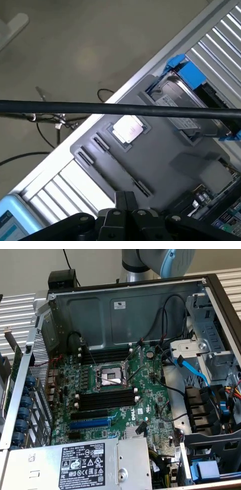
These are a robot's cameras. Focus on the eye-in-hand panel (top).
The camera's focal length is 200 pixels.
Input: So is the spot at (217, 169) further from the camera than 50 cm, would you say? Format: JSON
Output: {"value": false}
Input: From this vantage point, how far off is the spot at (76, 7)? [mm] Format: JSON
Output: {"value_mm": 1282}
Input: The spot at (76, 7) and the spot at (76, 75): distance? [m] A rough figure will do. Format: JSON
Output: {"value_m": 0.45}
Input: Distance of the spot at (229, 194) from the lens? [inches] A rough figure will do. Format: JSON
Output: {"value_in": 14}
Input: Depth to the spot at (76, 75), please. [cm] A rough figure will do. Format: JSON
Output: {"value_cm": 125}
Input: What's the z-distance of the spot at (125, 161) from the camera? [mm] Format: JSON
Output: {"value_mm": 357}
